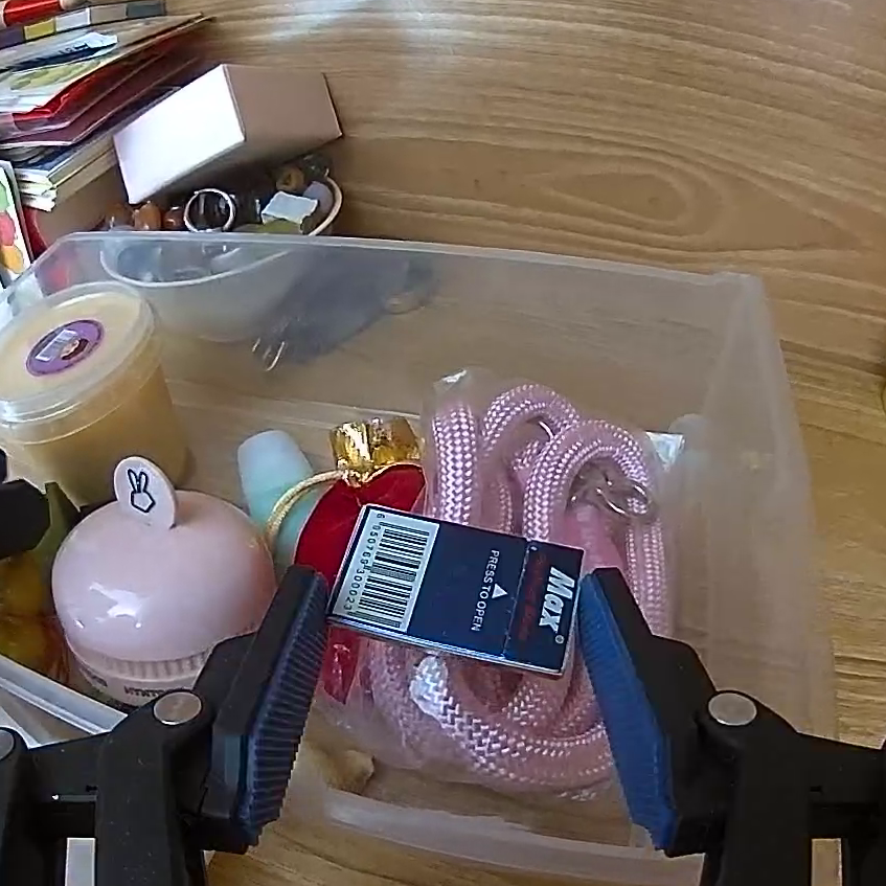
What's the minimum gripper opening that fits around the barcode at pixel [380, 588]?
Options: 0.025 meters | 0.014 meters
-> 0.014 meters
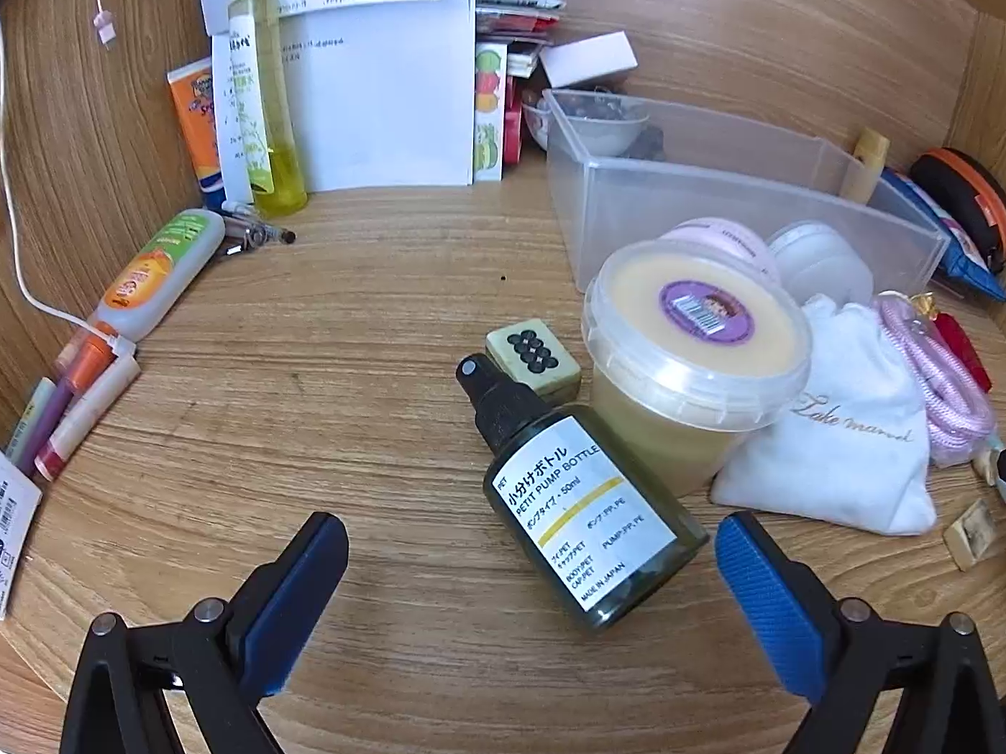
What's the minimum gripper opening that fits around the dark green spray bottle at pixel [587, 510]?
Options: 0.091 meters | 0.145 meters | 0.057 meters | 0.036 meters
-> 0.036 meters
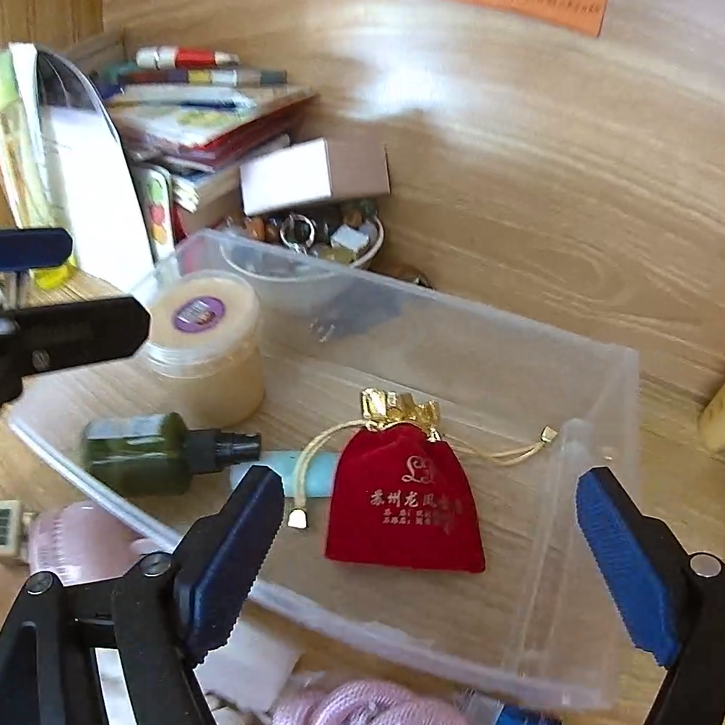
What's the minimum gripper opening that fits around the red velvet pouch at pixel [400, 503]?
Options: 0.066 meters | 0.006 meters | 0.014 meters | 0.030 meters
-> 0.066 meters
